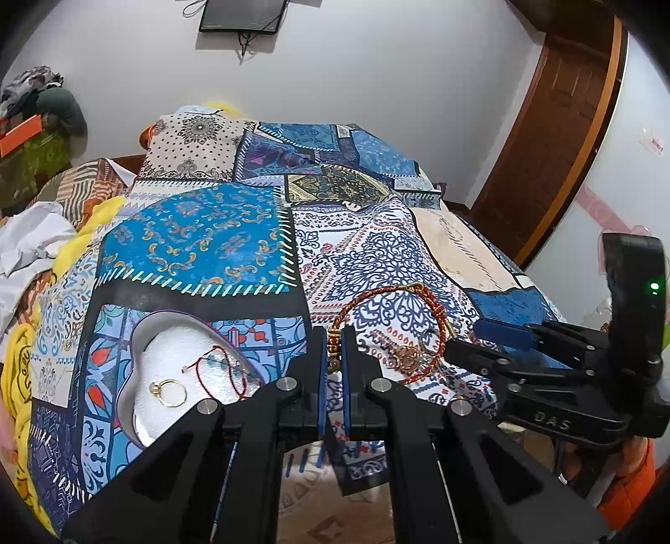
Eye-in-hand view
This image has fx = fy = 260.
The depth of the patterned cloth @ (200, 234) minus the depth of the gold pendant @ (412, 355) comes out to 81 millimeters.
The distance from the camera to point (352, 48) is 1010 millimeters.
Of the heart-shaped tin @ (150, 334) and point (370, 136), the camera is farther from point (370, 136).
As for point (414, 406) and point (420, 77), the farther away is point (420, 77).
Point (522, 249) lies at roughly 1060 millimeters from the camera.
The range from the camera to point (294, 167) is 611 millimeters.
